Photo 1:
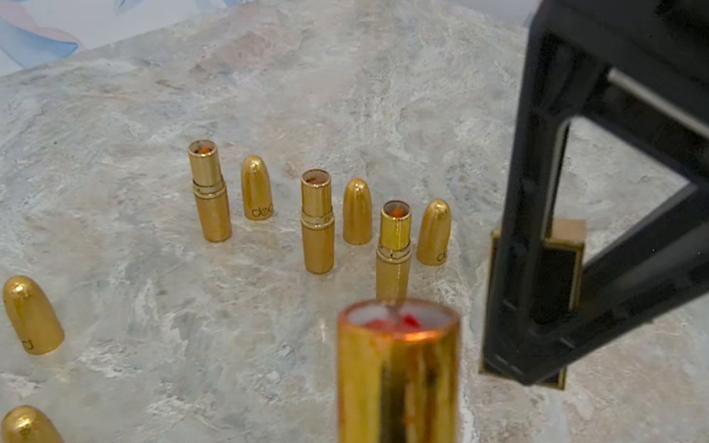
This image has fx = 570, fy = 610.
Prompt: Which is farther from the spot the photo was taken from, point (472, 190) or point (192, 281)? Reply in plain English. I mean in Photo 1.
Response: Point (472, 190) is the more distant one.

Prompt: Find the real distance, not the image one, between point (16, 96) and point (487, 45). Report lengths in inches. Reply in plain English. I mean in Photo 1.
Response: It's about 17.7 inches.

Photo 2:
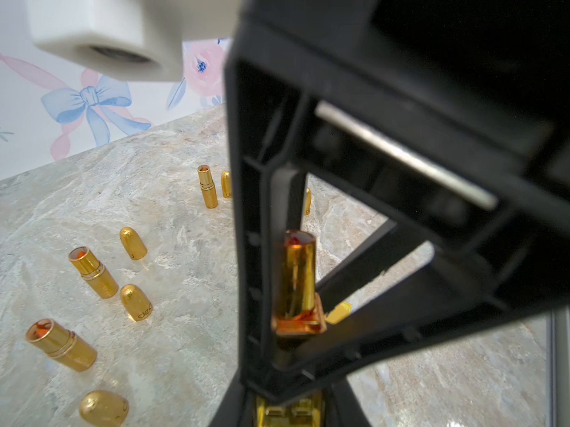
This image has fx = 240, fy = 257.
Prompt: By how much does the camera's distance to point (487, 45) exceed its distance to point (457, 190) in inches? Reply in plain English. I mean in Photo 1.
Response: It's 7.9 inches deeper.

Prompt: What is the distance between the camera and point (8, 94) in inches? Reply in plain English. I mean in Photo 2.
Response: Point (8, 94) sits about 15.4 inches away.

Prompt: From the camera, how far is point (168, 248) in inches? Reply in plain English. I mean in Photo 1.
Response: 14.6 inches, roughly.

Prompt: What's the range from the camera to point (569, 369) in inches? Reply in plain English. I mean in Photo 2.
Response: Roughly 8.4 inches from the viewpoint.

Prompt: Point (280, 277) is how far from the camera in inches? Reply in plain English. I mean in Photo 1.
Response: Roughly 13.8 inches.

